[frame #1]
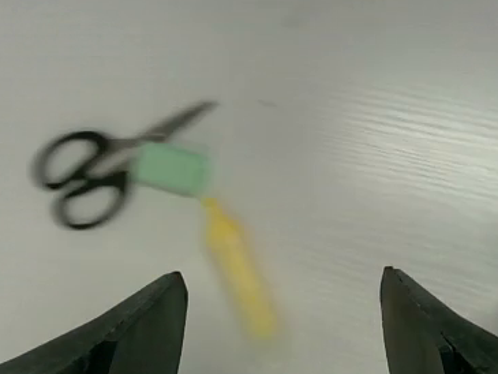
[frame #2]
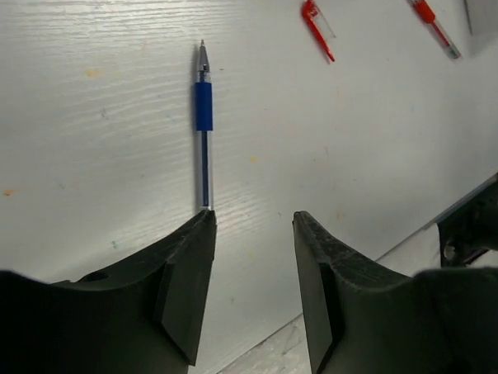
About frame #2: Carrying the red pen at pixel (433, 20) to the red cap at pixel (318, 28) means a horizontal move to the left in the frame.
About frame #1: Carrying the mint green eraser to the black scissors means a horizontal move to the left in the frame.
